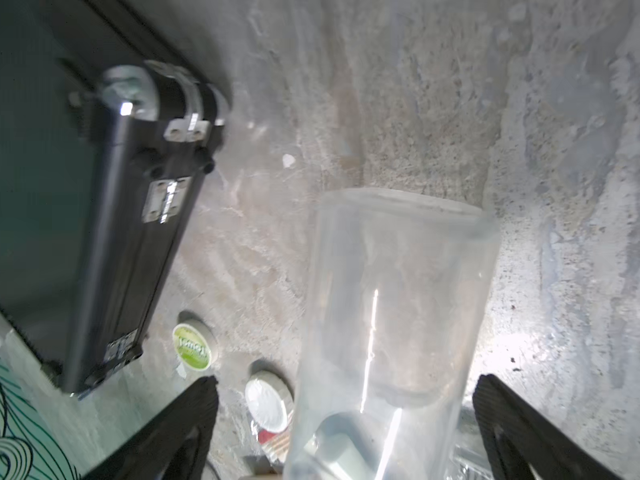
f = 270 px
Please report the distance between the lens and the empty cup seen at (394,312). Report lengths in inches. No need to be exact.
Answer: I'd say 6 in.
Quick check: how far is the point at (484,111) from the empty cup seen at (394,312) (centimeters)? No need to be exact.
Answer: Looks like 11 cm.
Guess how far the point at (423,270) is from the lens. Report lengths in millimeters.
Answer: Estimated at 141 mm.
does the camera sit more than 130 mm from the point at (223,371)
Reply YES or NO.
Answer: YES
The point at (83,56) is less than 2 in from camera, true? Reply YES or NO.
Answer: NO
